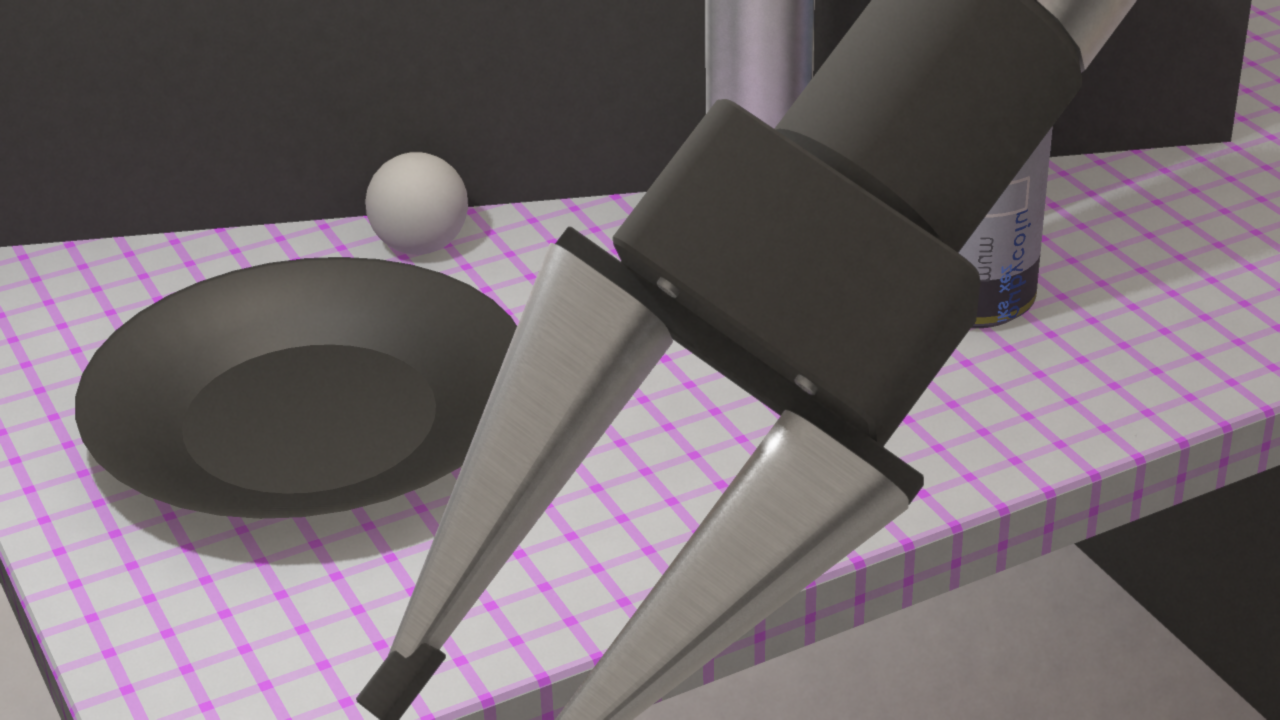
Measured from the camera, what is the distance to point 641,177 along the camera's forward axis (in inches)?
38.46

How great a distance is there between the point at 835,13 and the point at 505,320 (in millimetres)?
207

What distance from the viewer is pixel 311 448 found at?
824 millimetres

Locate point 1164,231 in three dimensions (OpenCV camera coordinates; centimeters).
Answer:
(22.3, -5.5, 94.5)

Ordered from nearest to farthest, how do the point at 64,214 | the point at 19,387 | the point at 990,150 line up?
the point at 990,150 → the point at 19,387 → the point at 64,214

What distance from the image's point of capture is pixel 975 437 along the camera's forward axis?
2.715ft

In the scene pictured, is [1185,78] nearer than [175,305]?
No

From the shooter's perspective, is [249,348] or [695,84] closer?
[249,348]

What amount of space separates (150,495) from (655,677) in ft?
1.25

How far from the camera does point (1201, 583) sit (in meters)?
1.99

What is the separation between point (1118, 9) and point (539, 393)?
5.61 inches

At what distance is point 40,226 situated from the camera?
0.95 m

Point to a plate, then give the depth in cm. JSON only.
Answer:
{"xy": [295, 387], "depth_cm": 85.7}

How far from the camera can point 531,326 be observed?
0.45 metres

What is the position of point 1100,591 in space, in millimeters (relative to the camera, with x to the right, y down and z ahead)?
(436, 219, 2104)

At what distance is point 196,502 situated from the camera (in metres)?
0.77

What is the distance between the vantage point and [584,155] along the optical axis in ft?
3.17

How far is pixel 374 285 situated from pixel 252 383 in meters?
0.07
